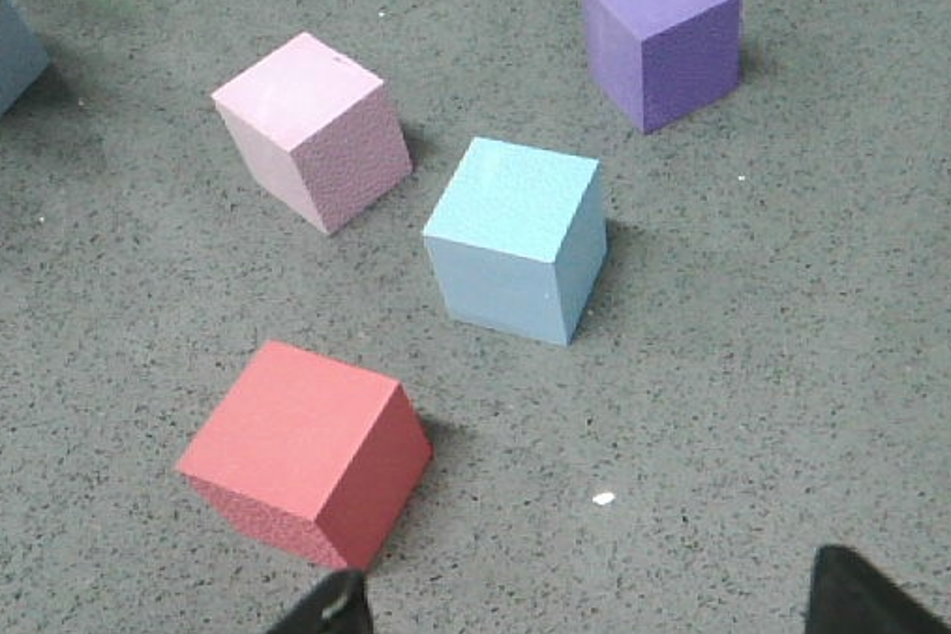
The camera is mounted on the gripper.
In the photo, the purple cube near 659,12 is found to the right of the gripper.
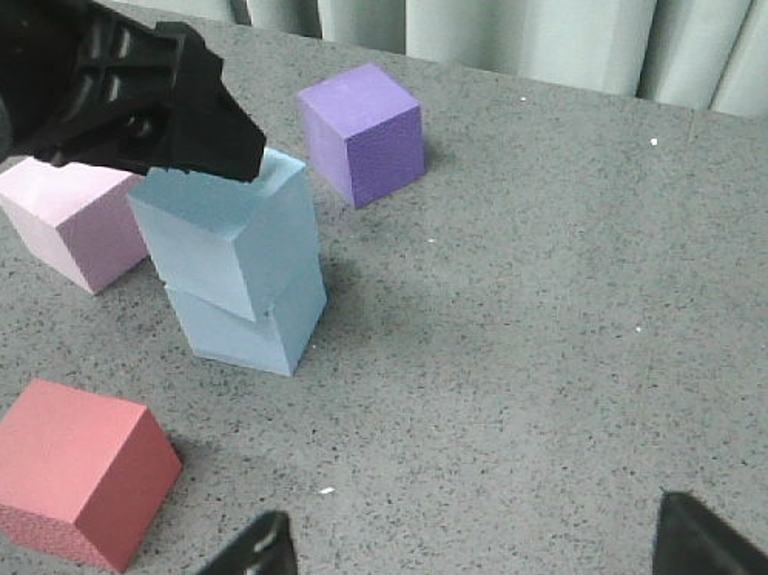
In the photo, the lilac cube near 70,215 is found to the left of the gripper.
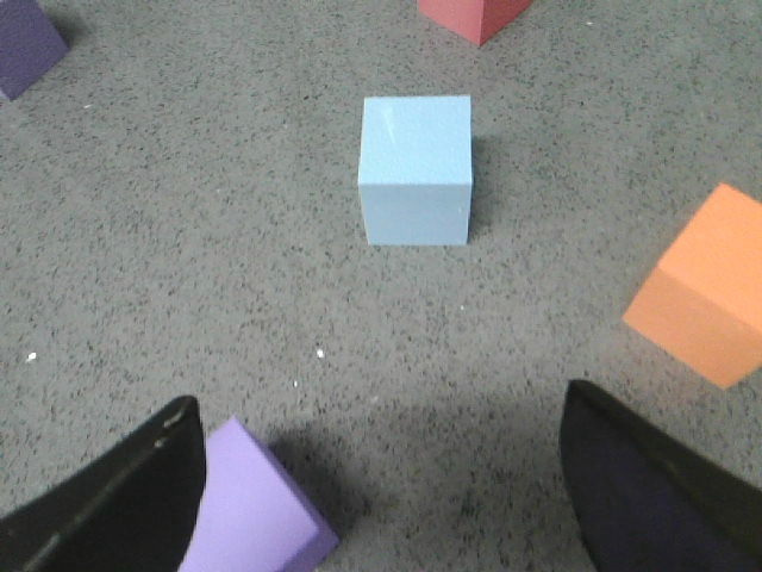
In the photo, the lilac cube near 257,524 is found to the left of the gripper.
